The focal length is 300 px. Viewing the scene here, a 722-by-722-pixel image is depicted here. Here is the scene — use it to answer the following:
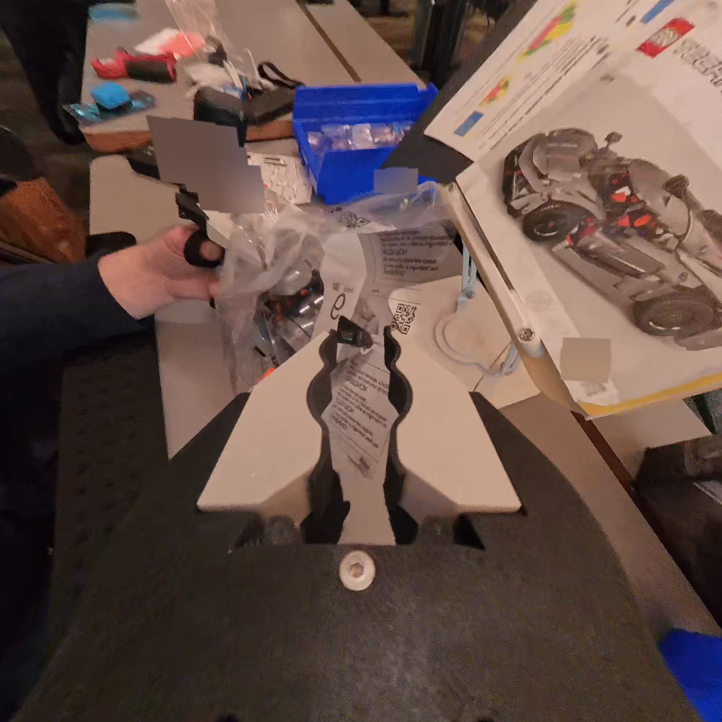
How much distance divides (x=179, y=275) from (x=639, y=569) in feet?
1.971

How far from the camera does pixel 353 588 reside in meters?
0.048

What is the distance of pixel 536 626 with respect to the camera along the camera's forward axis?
4.4cm

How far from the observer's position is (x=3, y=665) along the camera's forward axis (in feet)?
1.022

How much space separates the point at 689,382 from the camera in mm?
186

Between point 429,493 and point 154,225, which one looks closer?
point 429,493

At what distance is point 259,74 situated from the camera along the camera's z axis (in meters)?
0.700

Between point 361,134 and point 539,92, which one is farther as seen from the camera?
point 361,134

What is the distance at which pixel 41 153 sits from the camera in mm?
1650

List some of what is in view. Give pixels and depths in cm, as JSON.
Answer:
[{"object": "instruction booklet", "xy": [586, 195], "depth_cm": 24.3}]

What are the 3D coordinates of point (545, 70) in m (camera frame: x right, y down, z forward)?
(0.191, -0.301, 0.314)

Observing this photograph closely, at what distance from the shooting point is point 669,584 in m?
0.332

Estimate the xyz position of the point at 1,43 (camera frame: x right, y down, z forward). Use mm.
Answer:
(-2698, -2379, 2272)

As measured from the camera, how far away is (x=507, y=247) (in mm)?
273

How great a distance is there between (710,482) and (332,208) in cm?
62.8

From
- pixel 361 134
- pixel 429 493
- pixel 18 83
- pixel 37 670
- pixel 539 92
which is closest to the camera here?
pixel 429 493

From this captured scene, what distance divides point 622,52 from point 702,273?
208mm

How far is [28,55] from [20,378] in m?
1.105
